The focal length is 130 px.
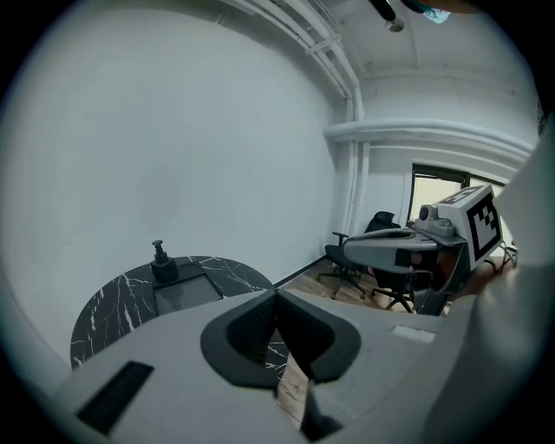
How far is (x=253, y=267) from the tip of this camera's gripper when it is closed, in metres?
1.13

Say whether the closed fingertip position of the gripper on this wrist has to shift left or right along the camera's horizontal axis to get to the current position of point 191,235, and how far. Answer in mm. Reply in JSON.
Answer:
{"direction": "left", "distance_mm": 560}

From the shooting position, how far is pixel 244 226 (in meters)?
1.01

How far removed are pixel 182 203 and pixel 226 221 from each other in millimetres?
323

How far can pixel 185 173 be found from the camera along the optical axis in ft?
2.16

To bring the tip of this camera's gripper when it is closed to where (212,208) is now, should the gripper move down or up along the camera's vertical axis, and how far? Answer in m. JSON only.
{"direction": "up", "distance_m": 0.148}

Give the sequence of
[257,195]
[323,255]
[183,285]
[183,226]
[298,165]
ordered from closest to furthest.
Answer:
[183,285] < [183,226] < [257,195] < [298,165] < [323,255]

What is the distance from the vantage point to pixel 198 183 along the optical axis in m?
0.72

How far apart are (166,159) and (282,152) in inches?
36.38

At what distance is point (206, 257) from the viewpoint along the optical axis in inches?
28.12

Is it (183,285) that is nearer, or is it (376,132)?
(183,285)

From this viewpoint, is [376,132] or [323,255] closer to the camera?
[376,132]

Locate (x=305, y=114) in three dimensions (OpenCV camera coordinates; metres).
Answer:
(0.325, -1.245, 1.241)

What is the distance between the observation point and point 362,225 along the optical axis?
1709mm

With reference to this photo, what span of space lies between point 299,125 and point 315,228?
4.214 ft

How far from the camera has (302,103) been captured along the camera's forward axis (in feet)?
3.85

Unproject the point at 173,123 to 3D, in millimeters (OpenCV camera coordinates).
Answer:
(-606, -576, 527)

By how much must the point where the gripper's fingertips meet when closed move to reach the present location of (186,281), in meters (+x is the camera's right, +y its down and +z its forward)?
(-0.335, 0.159, 0.284)

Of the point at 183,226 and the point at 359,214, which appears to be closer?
the point at 183,226

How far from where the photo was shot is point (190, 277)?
40.9 centimetres

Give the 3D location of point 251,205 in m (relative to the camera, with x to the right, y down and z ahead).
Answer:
(-0.205, -0.134, 1.030)

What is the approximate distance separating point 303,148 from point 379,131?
961mm

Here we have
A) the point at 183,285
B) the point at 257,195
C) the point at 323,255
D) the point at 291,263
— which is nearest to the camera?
the point at 183,285

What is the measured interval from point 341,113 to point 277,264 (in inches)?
93.65

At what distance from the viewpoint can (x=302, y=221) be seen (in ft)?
4.98

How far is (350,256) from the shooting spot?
12.9 centimetres

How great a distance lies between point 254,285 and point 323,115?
2107mm
